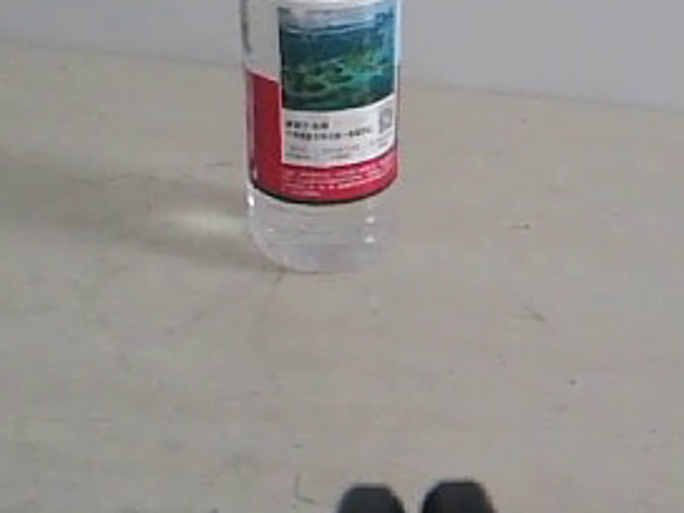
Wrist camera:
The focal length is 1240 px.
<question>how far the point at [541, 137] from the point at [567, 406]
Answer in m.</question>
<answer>My estimate is 0.229 meters.</answer>
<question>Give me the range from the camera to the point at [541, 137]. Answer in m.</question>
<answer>Roughly 0.644 meters from the viewpoint.</answer>
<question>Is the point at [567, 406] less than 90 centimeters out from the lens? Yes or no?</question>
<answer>yes</answer>
